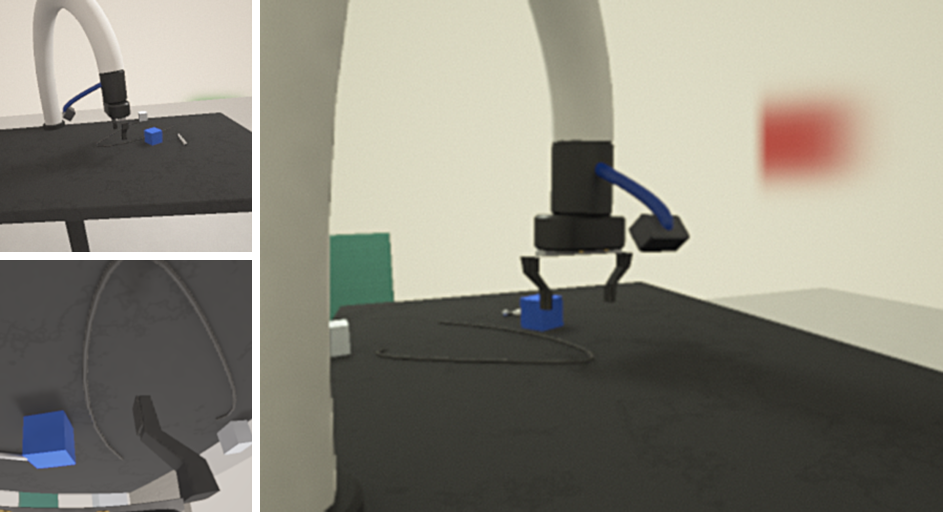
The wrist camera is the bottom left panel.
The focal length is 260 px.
the block at (48,439) depth estimate: 0.202 m.
pixel (29,453) depth estimate: 0.196 m.
pixel (192,413) depth estimate: 0.269 m.
pixel (132,472) depth estimate: 0.413 m.
pixel (96,308) depth estimate: 0.138 m.
